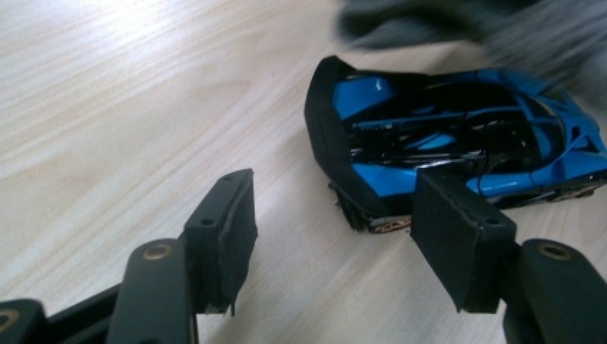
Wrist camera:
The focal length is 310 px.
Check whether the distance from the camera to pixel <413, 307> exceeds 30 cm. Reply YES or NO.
NO
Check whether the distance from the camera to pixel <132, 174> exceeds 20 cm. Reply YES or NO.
NO
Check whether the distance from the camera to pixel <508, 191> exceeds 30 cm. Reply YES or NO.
NO
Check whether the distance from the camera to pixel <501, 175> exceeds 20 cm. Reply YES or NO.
NO
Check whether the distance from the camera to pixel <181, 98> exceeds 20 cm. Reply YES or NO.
NO
